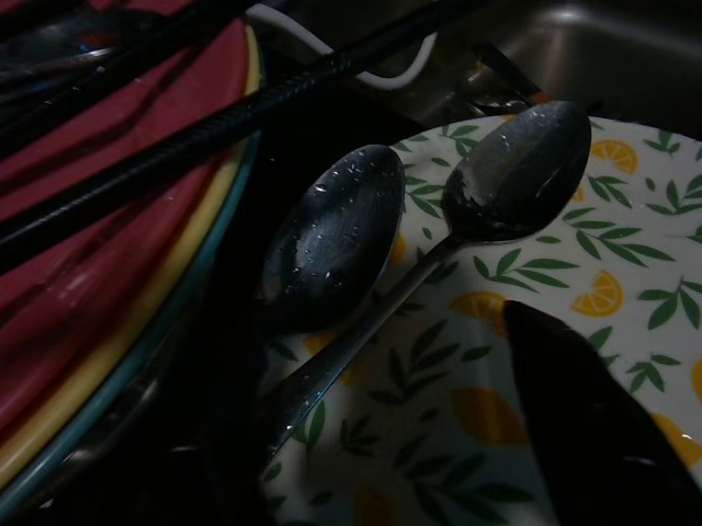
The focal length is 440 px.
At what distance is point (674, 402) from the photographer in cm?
12.3

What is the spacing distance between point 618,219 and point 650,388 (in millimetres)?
64

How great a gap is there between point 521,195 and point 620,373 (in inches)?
2.57

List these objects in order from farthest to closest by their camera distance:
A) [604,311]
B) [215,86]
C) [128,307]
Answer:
[604,311] → [215,86] → [128,307]

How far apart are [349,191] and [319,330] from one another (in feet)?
0.161

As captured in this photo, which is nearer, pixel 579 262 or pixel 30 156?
pixel 30 156

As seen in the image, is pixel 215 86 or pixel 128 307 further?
pixel 215 86

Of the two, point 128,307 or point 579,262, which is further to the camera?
point 579,262

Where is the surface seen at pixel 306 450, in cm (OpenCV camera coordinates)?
(-1.3, 5.5, 13.0)

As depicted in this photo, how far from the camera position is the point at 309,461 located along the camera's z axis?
128 millimetres

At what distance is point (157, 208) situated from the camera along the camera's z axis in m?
0.081

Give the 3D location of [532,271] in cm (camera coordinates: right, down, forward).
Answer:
(6.4, 0.1, 15.2)

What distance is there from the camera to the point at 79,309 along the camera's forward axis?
0.249ft

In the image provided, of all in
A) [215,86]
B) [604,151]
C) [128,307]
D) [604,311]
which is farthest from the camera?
[604,151]

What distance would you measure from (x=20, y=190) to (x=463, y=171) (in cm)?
14.3

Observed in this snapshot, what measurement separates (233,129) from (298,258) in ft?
0.248

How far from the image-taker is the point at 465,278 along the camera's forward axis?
15.5 cm

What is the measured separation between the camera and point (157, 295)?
2.89 inches

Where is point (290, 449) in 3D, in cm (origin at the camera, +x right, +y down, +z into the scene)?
(-1.8, 5.5, 13.1)

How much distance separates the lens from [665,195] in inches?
6.36

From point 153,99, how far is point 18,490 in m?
0.091

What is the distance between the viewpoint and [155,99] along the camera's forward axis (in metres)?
0.113

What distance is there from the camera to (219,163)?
83 millimetres
